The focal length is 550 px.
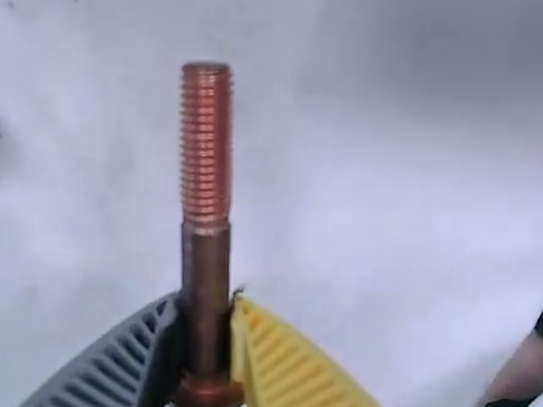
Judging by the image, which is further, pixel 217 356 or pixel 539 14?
pixel 539 14

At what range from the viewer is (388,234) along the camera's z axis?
7.80 inches

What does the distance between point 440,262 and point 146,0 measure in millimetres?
135

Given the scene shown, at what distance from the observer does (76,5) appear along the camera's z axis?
0.156 metres

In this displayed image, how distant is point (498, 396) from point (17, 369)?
7.79 inches

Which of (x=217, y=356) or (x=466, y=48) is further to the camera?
(x=466, y=48)

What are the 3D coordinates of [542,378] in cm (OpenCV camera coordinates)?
(11.3, 7.3, 23.7)

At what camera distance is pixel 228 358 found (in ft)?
0.400

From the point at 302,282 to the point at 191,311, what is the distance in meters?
0.088

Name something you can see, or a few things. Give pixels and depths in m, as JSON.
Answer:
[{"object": "copper bolt", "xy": [207, 165], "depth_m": 0.108}]

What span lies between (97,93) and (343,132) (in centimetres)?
7.8

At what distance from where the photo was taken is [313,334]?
215 mm

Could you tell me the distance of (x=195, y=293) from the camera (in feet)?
0.393

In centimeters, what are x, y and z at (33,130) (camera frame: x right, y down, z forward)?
(-7.5, -2.3, 17.0)

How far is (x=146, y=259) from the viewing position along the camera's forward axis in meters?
0.192

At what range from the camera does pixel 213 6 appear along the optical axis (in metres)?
0.160

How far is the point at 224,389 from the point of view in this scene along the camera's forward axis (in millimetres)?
120
